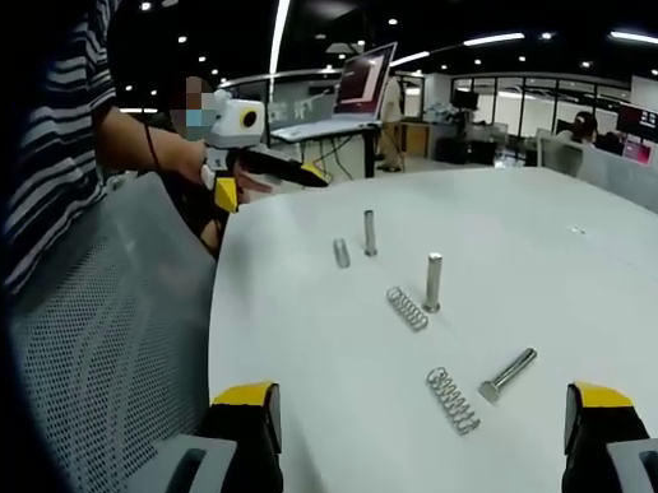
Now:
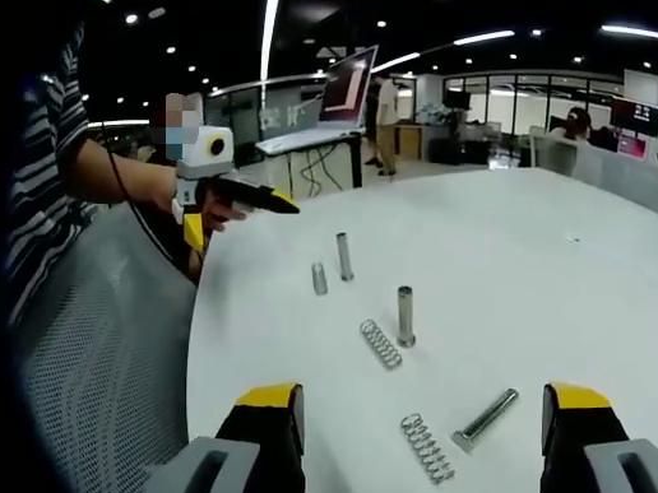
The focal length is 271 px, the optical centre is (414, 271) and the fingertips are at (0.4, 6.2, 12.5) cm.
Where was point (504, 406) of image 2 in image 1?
[526, 362]
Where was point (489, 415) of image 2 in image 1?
[513, 368]
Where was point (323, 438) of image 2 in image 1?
[348, 399]
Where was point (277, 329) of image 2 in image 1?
[303, 297]
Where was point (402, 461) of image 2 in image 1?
[427, 415]
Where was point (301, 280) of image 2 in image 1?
[324, 255]
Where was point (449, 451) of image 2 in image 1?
[474, 402]
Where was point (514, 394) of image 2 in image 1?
[533, 353]
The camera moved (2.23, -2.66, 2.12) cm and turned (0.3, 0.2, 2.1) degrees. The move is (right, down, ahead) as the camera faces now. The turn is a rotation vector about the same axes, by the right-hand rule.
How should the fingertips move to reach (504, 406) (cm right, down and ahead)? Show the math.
Match in image 1: (526, 362)
Lens distortion: too large to triangulate
Estimated depth ≈ 16.9 cm
Right of the camera ≈ 6.5 cm
Down from the camera ≈ 9.7 cm
From the fingertips = (right, down, depth) − fingertips = (6.5, 9.7, 16.9) − (0.4, 6.2, 12.5) = (6.1, 3.5, 4.4) cm
If I closed now, would that point be between the fingertips? no
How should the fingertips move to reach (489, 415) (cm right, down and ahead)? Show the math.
Match in image 1: (513, 368)
Lens distortion: too large to triangulate
Estimated depth ≈ 16.3 cm
Right of the camera ≈ 5.2 cm
Down from the camera ≈ 10.0 cm
From the fingertips = (right, down, depth) − fingertips = (5.2, 10.0, 16.3) − (0.4, 6.2, 12.5) = (4.8, 3.8, 3.8) cm
If I closed now, would that point be between the fingertips? no
